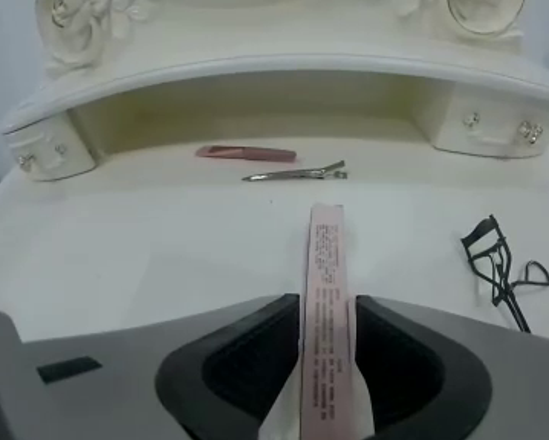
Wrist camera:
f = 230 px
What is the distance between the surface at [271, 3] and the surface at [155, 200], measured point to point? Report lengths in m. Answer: roughly 0.233 meters
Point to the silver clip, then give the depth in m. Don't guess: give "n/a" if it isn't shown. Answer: [295, 171], 0.194 meters
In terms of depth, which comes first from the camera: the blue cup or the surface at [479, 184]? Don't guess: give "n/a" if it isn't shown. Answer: n/a
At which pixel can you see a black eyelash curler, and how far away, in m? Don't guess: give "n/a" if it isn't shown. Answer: [500, 269], 0.092 meters
